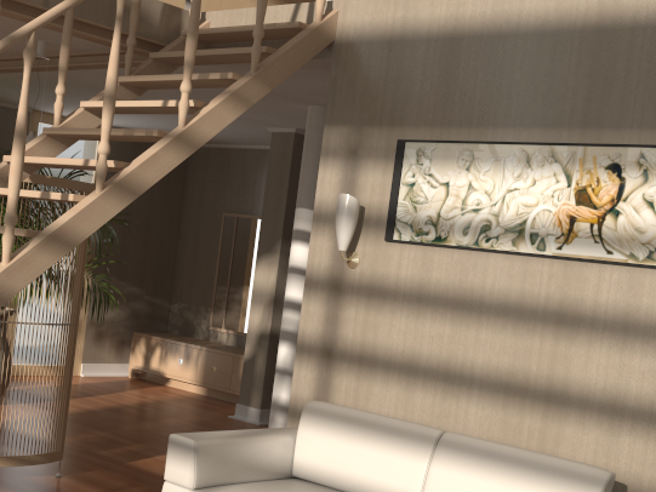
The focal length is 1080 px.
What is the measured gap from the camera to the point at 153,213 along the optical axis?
10.7 metres

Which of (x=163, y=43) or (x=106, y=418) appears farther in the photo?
(x=106, y=418)

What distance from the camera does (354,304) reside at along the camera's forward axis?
5.30 m

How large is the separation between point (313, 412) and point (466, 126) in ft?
4.85

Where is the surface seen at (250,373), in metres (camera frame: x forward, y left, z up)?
(8.75, 0.64, -1.05)

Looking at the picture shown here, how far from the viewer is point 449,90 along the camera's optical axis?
508 centimetres

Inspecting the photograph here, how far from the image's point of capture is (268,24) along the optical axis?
5.55m

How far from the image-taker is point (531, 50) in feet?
15.8

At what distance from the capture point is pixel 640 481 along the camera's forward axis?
4.34 meters

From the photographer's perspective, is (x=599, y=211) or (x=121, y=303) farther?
(x=121, y=303)

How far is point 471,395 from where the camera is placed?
15.9 feet

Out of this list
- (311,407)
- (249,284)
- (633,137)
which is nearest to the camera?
(633,137)

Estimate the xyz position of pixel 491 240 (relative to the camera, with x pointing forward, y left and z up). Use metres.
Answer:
(4.84, -0.72, 0.02)

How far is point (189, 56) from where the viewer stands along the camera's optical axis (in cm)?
479

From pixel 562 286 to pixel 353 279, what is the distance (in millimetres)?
1105

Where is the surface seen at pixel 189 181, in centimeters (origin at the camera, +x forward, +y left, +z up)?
(1094, 141, 66)

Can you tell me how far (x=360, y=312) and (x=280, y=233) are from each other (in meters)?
3.47

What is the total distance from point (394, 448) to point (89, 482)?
2103 millimetres

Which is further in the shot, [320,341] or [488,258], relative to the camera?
[320,341]

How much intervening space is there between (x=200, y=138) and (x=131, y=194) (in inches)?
18.6

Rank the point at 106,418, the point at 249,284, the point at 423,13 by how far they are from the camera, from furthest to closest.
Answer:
the point at 249,284
the point at 106,418
the point at 423,13

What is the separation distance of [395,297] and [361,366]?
1.26ft

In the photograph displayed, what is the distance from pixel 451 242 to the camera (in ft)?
16.3
